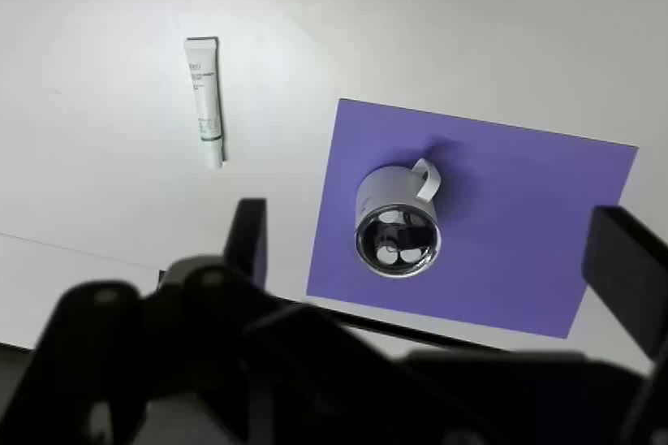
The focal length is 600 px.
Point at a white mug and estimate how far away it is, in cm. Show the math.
Pixel: (396, 216)
Opposite edges: (398, 166), (398, 277)
Span in pixels = 277 − 166 = 111 px
Real span ≈ 11.7 cm
Depth = focal length × real span / span in pixels = 600 × 11.7 / 111 = 63.2 cm
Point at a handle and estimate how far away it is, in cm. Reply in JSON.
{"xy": [424, 167], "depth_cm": 62.2}
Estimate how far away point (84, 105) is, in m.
0.668
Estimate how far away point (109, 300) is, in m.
0.105
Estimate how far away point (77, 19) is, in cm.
63.0
